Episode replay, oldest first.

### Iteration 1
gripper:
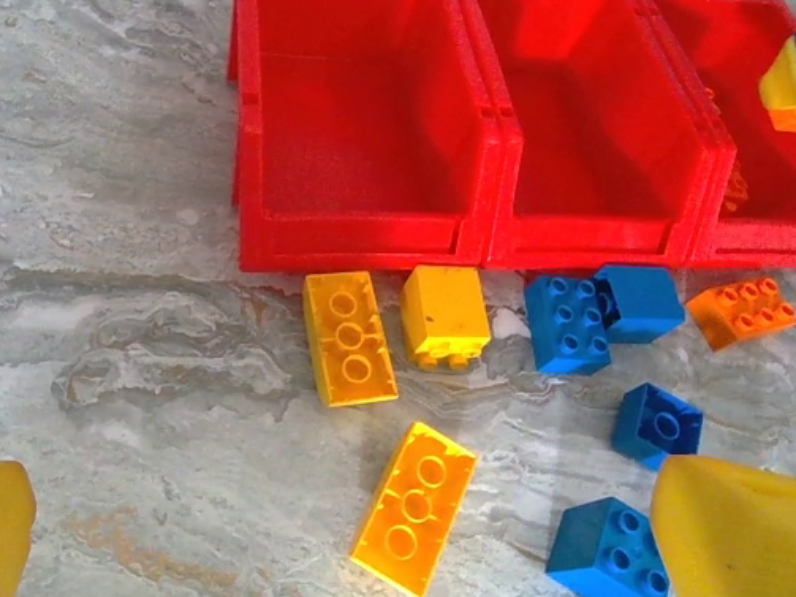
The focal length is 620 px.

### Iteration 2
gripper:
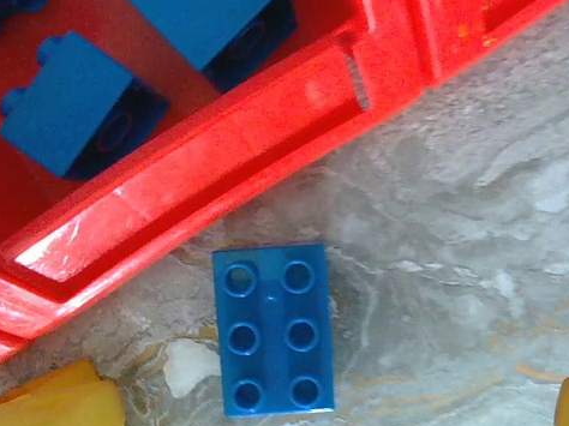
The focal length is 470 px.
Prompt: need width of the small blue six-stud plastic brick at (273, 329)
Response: Something like 3.1 centimeters.

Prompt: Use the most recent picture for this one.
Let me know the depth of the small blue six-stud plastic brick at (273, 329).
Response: 13.1 centimeters, roughly.

